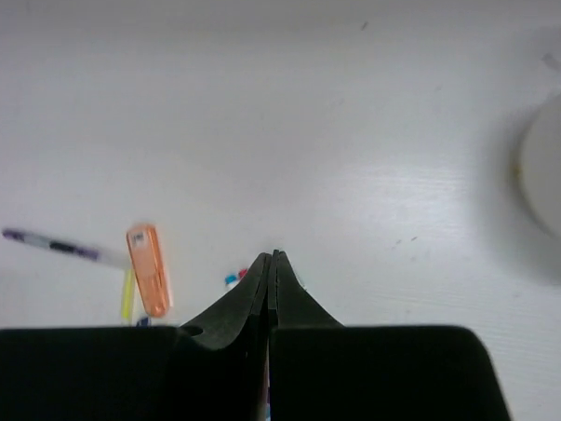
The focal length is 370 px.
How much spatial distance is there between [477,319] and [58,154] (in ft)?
1.401

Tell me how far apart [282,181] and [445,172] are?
0.470ft

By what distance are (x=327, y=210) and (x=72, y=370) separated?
0.303 m

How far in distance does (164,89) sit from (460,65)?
0.933 feet

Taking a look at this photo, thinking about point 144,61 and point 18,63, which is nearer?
point 144,61

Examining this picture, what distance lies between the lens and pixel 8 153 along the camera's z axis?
39.1 centimetres

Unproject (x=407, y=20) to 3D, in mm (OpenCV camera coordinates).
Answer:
(119, -178, 342)

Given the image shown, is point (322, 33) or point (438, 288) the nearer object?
point (438, 288)

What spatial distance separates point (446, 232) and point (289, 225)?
0.441 feet

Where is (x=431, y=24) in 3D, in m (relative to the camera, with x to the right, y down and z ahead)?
(0.141, -0.173, 0.338)

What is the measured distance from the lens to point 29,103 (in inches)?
15.59

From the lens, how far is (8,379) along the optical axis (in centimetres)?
3.1

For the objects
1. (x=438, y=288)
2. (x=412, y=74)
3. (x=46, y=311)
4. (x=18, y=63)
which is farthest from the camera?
(x=18, y=63)

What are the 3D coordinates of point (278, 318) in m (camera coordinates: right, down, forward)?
(0.000, 0.024, 0.081)

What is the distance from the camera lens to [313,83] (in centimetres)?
34.8

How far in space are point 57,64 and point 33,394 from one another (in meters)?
0.462

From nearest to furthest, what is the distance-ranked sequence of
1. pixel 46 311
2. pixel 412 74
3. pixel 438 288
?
pixel 438 288 < pixel 412 74 < pixel 46 311

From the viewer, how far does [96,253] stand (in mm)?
354

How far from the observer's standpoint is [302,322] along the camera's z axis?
78 mm

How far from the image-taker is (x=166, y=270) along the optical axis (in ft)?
1.130

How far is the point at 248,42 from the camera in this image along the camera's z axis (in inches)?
14.38

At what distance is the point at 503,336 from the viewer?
29.1cm

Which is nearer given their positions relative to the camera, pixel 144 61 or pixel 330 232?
pixel 330 232
